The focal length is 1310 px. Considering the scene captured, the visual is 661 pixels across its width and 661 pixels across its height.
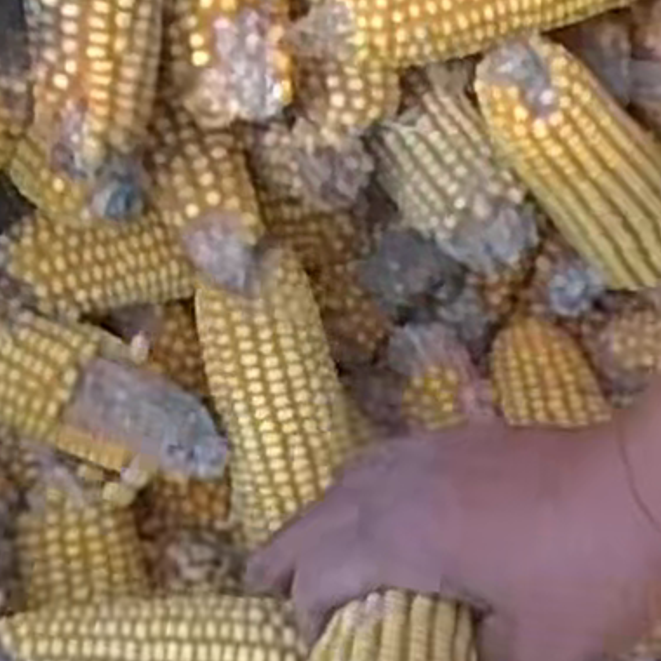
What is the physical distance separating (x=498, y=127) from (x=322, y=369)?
0.114 metres

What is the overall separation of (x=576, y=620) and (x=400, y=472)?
82mm

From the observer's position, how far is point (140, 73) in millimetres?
436

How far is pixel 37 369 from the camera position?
50.2cm

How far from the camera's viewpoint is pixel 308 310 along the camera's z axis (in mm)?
516

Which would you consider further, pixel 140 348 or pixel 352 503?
pixel 140 348

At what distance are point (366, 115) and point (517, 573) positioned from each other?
0.619 ft

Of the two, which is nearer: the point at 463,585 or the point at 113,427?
the point at 463,585

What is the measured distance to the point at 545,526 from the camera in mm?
403

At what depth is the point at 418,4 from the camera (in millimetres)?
451

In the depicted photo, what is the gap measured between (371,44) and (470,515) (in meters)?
0.164

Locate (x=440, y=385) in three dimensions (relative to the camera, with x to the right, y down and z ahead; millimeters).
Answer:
(47, 23, 574)

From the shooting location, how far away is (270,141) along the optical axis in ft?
1.717

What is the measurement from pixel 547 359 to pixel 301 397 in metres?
0.132

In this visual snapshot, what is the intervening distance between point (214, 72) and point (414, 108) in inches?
3.86

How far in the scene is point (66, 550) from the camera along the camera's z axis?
1.628ft

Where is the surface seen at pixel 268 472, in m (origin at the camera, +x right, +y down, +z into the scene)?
(-0.024, 0.053, 0.503)

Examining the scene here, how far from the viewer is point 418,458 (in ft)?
1.527

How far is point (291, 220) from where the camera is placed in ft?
1.863

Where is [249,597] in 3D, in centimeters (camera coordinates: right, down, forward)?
(-2.9, 9.3, 46.7)
